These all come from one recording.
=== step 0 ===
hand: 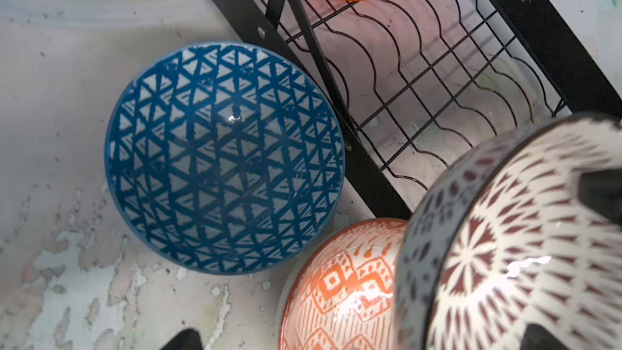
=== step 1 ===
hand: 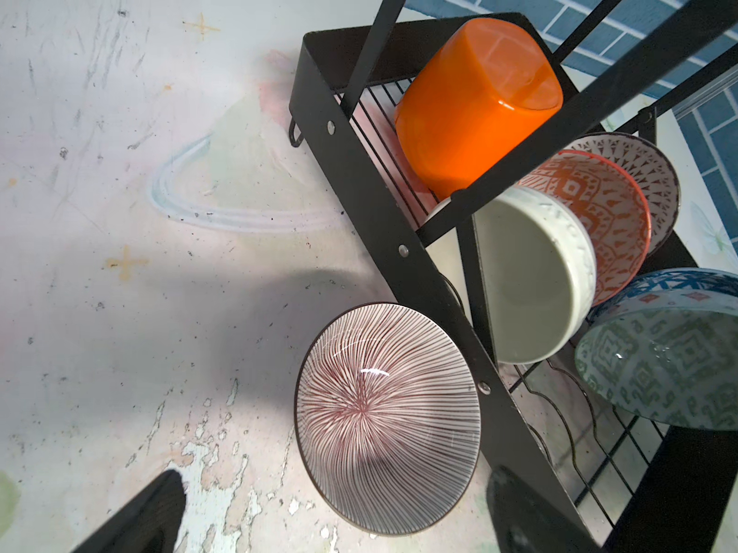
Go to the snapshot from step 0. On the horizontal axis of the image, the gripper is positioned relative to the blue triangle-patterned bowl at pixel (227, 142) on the right.
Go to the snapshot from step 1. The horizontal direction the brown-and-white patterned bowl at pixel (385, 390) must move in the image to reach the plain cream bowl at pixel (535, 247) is right.
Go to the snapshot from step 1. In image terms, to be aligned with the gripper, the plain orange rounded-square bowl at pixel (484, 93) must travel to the left.
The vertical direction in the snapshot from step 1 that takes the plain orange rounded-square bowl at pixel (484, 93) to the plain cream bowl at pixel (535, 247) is down.
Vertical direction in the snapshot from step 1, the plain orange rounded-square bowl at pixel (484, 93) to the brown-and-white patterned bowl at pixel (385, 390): down.
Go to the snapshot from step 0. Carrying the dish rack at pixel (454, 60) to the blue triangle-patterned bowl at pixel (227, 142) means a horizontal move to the left in the frame.
